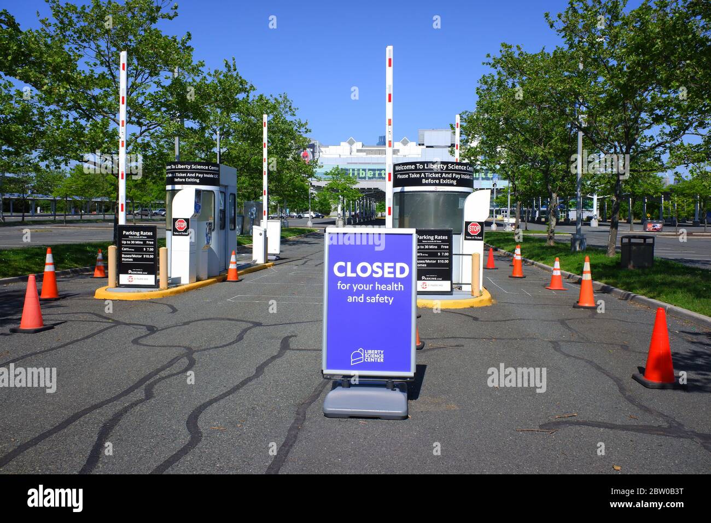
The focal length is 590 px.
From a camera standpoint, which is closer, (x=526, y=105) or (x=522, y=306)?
(x=522, y=306)

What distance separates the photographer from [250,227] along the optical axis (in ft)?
130

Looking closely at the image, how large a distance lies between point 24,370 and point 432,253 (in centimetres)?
770

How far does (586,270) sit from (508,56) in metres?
18.0

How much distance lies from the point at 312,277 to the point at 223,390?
1109cm

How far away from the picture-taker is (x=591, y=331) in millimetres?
9562

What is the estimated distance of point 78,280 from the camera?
15727 mm

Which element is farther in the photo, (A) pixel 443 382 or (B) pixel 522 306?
(B) pixel 522 306

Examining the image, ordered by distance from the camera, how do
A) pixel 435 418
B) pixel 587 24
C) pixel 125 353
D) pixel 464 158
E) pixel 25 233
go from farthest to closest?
pixel 464 158, pixel 25 233, pixel 587 24, pixel 125 353, pixel 435 418

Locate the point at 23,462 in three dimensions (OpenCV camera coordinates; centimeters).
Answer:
(-244, 147, 433)

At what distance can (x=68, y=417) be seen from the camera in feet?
17.4

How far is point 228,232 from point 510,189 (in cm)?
4427

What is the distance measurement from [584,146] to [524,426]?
74.6ft

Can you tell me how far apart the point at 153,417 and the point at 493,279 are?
13.4m

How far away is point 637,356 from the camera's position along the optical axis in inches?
311

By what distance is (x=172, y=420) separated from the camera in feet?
17.1

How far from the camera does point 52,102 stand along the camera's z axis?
63.3ft

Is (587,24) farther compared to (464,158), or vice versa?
(464,158)

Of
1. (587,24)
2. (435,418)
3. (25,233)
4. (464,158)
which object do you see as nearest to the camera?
(435,418)

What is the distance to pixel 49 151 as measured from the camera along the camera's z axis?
19641mm

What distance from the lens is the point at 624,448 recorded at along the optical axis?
4695mm

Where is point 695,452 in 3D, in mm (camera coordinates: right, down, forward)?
(2686, 1504, 4645)
